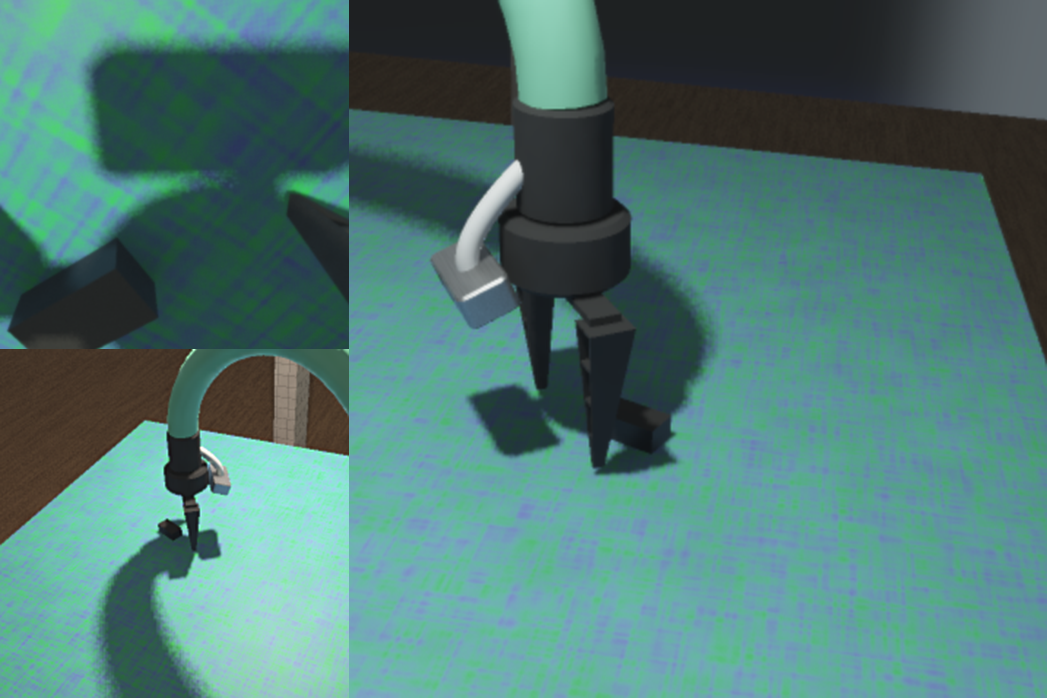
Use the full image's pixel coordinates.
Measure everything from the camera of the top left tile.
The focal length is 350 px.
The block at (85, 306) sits 118 mm from the camera.
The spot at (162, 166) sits 121 mm from the camera.
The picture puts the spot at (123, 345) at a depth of 151 mm.
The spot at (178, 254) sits 136 mm from the camera.
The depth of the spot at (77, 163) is 117 mm.
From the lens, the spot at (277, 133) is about 121 mm away.
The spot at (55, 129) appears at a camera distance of 111 mm.
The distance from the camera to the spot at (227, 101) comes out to 115 mm.
